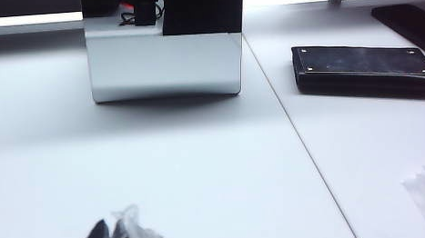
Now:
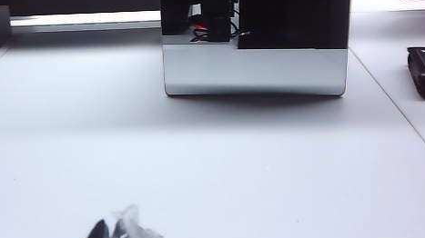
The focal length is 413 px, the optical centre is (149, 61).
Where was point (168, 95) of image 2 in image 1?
[96, 102]
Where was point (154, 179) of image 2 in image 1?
[87, 186]
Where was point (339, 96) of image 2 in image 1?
[237, 94]
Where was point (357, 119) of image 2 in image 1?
[249, 115]
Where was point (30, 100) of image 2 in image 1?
out of view
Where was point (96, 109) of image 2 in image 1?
[31, 121]
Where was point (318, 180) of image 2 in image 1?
[216, 173]
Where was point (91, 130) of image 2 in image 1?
[29, 143]
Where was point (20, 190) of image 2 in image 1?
out of view
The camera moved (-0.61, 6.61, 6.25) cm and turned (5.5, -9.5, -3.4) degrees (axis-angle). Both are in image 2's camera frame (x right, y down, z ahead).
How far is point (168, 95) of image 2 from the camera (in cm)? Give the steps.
Match in image 1: (96, 102)
Lens distortion: small
Corrected for the turn = (96, 102) rotated by (-5.5, 9.5, 3.4) degrees = (161, 141)
Disparity in y = 141 - 95 = 46 px
Pixels from centre = 141 - 61 = 80 px
Depth = (focal length * move down - pixels from centre * move ahead) / disparity = (413 * 6.61 - 80 * 6.25) / 46 = (2729.93 - 500) / 46 = 2229.93 / 46 = 48.5 cm
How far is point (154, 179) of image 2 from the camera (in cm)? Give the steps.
Match in image 1: (87, 186)
Lens distortion: small
Corrected for the turn = (87, 186) rotated by (-5.5, 9.5, 3.4) degrees = (146, 227)
Disparity in y = 227 - 179 = 48 px
Pixels from centre = 227 - 61 = 166 px
Depth = (focal length * move down - pixels from centre * move ahead) / disparity = (413 * 6.61 - 166 * 6.25) / 48 = (2729.93 - 1037.5) / 48 = 1692.43 / 48 = 35.3 cm
